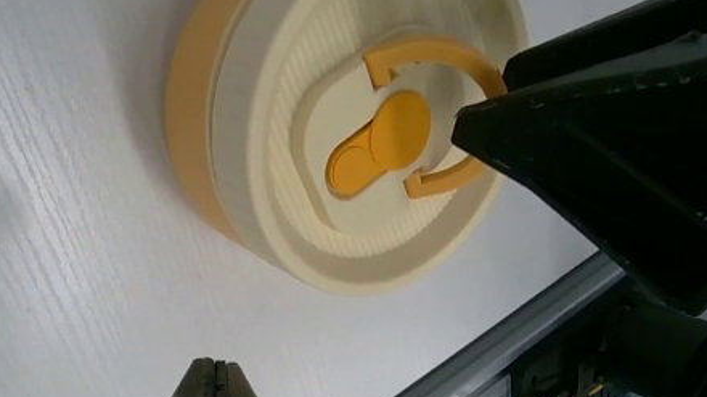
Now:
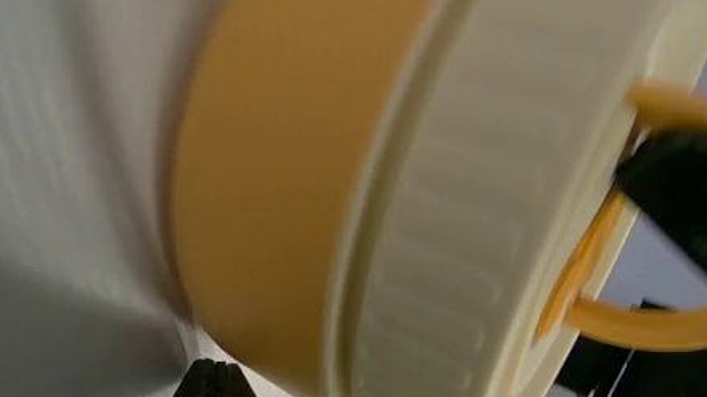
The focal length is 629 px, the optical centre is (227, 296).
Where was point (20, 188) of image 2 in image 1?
[64, 106]
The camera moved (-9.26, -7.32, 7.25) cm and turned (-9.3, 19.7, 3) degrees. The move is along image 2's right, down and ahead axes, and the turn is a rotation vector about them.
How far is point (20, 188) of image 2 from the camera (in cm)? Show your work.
Same point in image 1: (64, 106)
Lens distortion: small
Corrected for the turn = (64, 106) rotated by (9.3, -19.7, -3) degrees = (-242, -43)
Parallax in x = -242 - 20 = -262 px
Pixels from centre = -242 - 227 = -469 px
Depth = (focal length * move right - pixels from centre * move ahead) / parallax = (629 * (-9.26) - (-469) * 7.25) / (-262) = (-5824.54 - (-3400.25)) / (-262) = -2424.29 / (-262) = 9.3 cm
